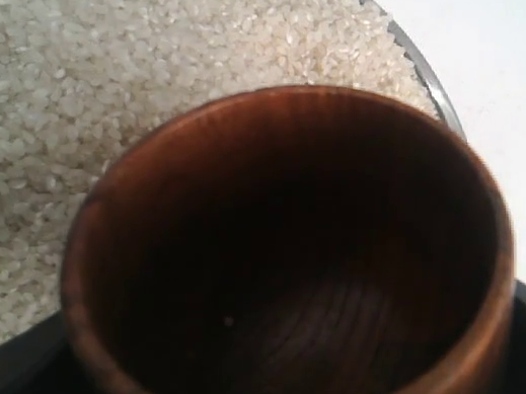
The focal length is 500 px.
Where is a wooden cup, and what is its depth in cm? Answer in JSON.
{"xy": [291, 274], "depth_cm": 13.2}
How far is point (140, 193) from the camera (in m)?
0.10
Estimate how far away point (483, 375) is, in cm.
7.2
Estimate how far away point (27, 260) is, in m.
0.15
